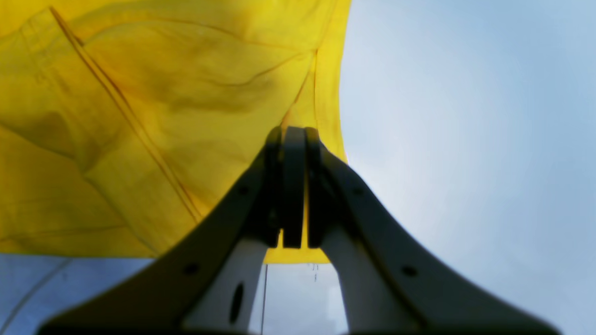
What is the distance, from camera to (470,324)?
0.150ft

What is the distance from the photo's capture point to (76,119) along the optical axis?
0.15m

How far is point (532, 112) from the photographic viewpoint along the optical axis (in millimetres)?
181

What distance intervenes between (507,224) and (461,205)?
1.54 inches

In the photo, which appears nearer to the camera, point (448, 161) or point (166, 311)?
point (166, 311)

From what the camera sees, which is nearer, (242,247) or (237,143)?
(242,247)

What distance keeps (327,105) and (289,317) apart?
0.507ft

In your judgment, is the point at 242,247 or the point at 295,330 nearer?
the point at 242,247

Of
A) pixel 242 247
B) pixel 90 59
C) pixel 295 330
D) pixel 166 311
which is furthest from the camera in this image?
pixel 295 330

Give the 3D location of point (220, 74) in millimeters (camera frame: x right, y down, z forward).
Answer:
(-42, -50, 150)

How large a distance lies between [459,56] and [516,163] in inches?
3.31

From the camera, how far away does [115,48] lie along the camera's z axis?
14.5cm

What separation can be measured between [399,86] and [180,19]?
132 millimetres

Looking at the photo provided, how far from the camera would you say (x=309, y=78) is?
6.18 inches

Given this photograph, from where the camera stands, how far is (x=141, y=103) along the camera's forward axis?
155 mm

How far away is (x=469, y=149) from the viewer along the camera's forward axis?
0.18 m

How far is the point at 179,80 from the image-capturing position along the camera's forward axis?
5.94 inches

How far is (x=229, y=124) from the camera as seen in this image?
157 millimetres

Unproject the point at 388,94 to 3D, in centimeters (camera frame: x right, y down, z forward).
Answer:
(5.7, -4.7, 17.6)

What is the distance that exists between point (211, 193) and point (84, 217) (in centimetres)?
7.9

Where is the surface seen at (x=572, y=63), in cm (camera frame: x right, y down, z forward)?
(17.9, -6.8, 17.7)

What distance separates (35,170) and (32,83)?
5.0 centimetres

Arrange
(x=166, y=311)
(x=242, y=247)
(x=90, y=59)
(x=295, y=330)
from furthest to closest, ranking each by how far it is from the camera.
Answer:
(x=295, y=330), (x=90, y=59), (x=242, y=247), (x=166, y=311)
